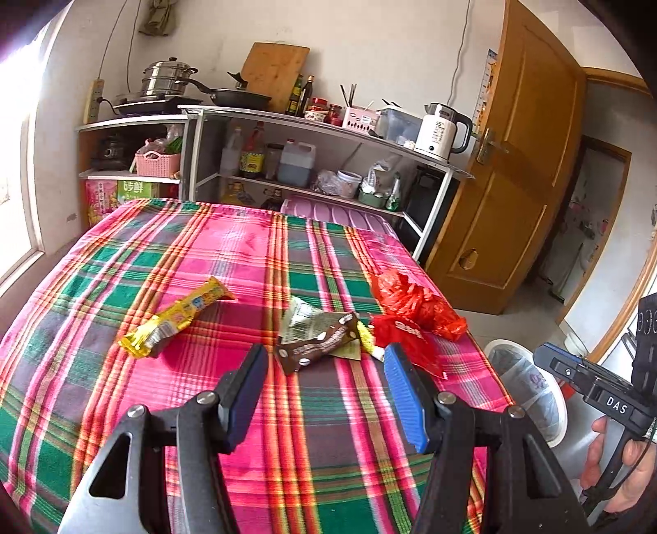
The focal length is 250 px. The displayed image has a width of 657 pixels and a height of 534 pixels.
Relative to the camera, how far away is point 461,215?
1.035 metres

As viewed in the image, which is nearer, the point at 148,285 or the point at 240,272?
the point at 148,285

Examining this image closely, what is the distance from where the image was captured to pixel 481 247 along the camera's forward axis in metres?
1.136

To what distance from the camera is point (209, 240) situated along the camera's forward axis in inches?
13.39

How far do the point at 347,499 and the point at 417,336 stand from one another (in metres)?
0.169

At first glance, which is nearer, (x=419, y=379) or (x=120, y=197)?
(x=419, y=379)

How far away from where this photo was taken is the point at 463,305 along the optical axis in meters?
1.355

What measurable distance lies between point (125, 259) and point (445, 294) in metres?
1.404

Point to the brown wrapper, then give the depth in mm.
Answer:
[316,343], 229 mm

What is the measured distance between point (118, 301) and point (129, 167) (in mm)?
1079

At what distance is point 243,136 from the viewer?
1.009 meters

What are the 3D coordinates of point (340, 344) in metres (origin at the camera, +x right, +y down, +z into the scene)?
(0.015, 0.057, 0.230)

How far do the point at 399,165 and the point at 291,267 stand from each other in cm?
117.2

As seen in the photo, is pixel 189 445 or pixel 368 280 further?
pixel 368 280

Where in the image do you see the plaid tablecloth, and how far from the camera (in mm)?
[164, 255], 282 mm

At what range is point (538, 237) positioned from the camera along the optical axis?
43.73 inches

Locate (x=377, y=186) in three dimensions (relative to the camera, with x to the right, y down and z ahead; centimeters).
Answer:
(25.9, -47.2, 115.7)

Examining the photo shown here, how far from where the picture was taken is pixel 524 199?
976mm

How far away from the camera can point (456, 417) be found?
6.1 centimetres
